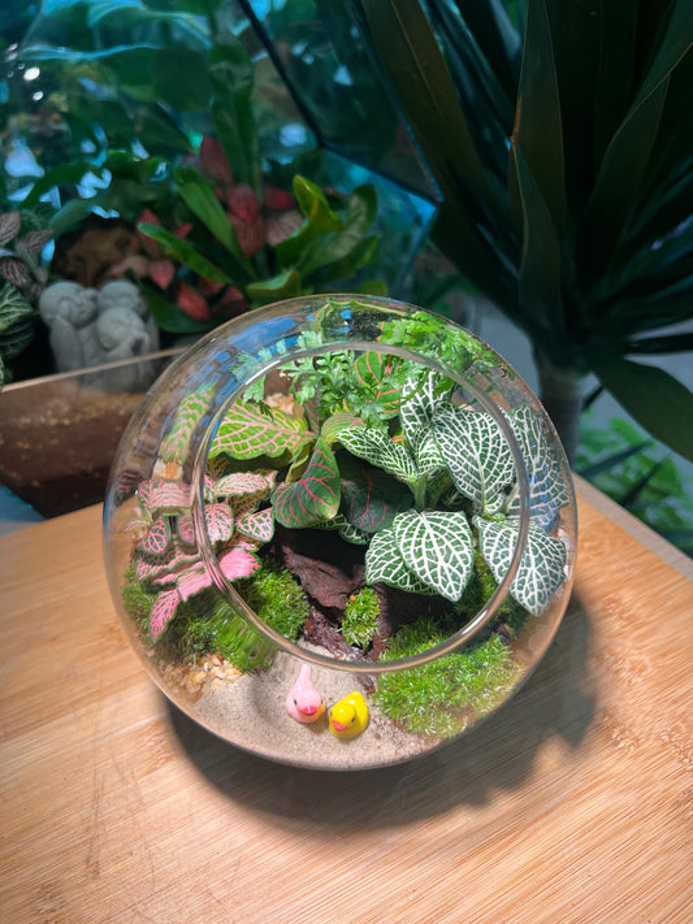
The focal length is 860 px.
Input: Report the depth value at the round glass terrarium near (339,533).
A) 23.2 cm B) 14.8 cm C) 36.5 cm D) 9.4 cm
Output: C)
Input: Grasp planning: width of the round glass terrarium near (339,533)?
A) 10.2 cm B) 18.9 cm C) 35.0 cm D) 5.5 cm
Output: B)
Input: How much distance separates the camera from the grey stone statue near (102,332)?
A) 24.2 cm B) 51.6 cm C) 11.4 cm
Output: B)
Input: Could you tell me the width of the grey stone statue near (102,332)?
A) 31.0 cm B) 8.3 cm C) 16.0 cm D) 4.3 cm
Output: B)
